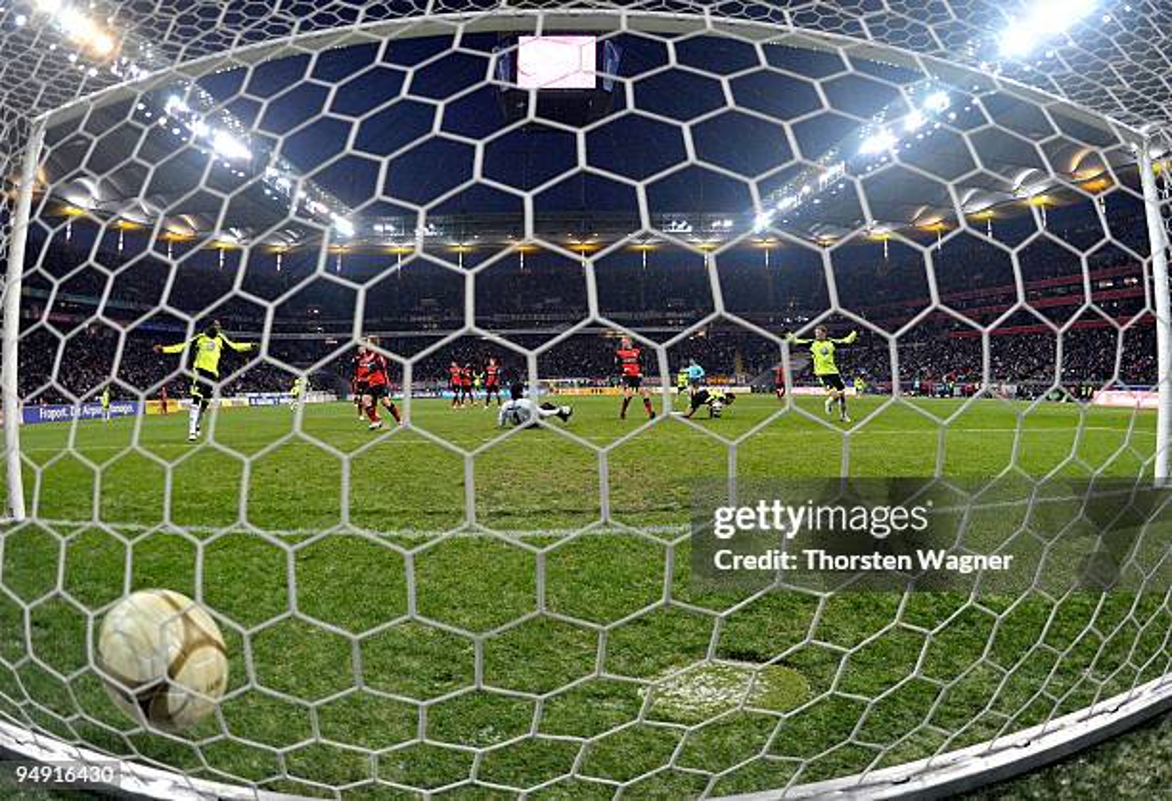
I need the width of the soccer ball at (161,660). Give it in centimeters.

Roughly 22.0 cm.

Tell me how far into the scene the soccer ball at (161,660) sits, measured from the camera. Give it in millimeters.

Roughly 1194 mm from the viewpoint.

